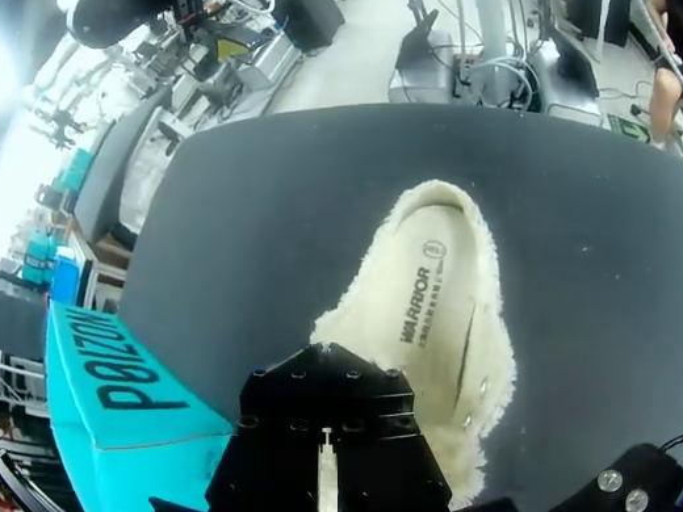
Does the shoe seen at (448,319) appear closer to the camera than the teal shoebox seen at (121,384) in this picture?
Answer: Yes.
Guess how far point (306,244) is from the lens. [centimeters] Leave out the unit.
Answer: 26.0
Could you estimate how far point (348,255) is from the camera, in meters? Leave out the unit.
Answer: 0.239
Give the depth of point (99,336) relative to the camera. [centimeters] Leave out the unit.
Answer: 27.5
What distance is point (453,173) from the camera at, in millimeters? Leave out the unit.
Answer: 218
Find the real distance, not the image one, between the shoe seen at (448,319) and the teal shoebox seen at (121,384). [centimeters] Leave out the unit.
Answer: 31.7
